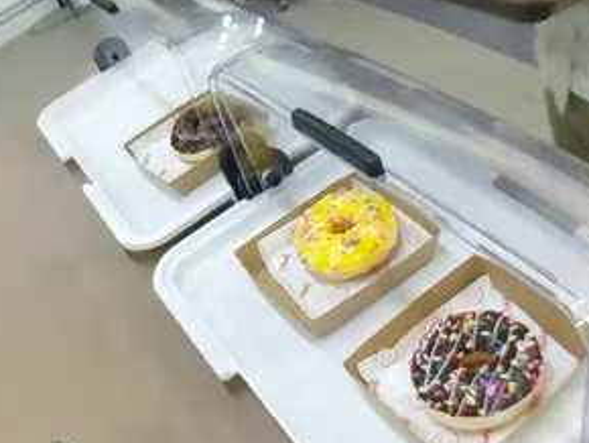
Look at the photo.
Tell me how wide the yellow donut is. Answer: 88 mm
Depth to the yellow donut, please. Answer: 634 mm
Camera distance of the cardboard tray located at (393, 275)? Answer: 600 mm
